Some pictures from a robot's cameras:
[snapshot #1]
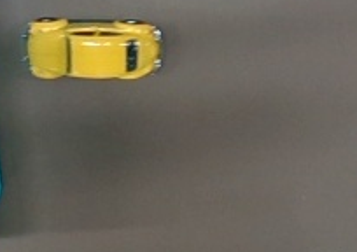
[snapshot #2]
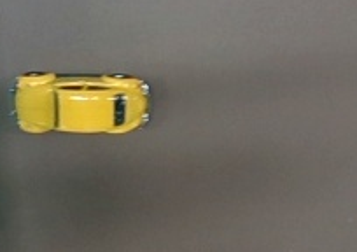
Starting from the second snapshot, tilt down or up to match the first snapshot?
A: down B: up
A
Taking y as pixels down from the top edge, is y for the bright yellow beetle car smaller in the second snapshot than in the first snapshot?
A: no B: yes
A
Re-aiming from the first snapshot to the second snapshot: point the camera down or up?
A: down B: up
B
